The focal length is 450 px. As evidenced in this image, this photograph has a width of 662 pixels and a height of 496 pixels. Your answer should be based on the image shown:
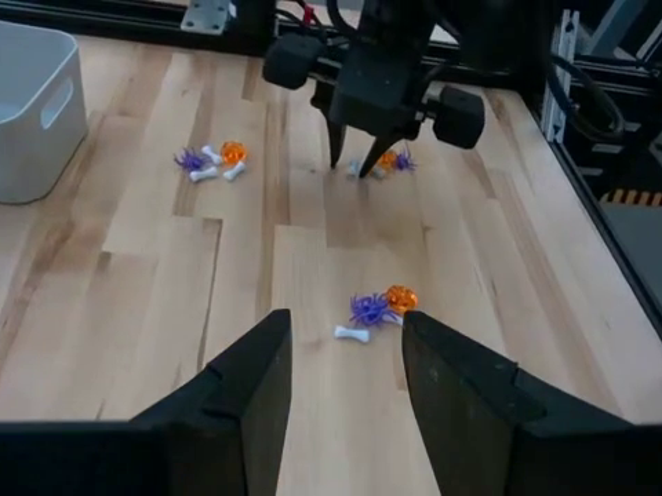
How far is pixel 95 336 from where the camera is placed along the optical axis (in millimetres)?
286

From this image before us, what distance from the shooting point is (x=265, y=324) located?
9.5 cm

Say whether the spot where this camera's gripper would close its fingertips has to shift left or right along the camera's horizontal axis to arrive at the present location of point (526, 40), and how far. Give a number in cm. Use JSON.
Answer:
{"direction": "right", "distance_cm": 11.8}

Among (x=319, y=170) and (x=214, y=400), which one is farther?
(x=319, y=170)

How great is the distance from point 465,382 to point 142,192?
0.359m

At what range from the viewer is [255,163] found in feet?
1.395

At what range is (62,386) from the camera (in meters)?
0.262

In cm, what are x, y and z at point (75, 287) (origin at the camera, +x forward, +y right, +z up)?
(30.5, -18.1, -2.8)

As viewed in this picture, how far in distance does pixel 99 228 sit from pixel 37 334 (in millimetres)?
96

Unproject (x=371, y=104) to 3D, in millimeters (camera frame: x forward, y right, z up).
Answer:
(314, 28, 100)

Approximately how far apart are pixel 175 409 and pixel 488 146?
51.4cm

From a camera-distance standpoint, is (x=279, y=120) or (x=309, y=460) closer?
(x=309, y=460)

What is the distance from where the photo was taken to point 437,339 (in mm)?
89

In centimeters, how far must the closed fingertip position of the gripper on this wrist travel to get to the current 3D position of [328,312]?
22.5

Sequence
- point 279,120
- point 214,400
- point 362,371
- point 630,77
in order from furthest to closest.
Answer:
point 630,77 > point 279,120 > point 362,371 > point 214,400

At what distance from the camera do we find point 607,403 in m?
0.327

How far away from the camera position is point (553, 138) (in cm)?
54.4

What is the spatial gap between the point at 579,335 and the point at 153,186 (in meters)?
0.373

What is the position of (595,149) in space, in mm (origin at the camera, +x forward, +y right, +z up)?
(678, 390, 146)

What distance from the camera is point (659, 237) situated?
1879 mm

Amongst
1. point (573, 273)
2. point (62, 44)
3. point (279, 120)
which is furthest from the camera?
point (279, 120)

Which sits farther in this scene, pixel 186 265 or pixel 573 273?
pixel 573 273

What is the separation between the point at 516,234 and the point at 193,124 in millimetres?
332

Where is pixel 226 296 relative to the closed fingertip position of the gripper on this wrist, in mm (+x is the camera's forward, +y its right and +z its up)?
(215, -81, -16)

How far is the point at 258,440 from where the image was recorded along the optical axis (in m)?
0.066

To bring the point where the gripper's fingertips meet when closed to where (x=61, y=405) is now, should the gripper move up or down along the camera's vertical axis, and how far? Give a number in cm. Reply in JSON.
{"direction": "down", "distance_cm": 7.4}

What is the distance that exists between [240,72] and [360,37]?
23.1 centimetres
